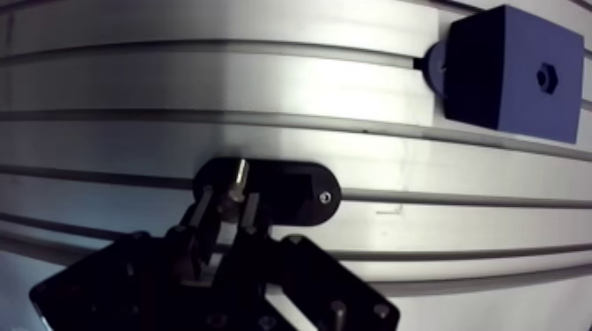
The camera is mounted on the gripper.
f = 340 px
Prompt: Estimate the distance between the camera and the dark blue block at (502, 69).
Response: Roughly 15.7 cm

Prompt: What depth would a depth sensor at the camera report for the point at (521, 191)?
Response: Roughly 24.7 cm

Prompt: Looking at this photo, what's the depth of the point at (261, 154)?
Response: Roughly 23.6 cm

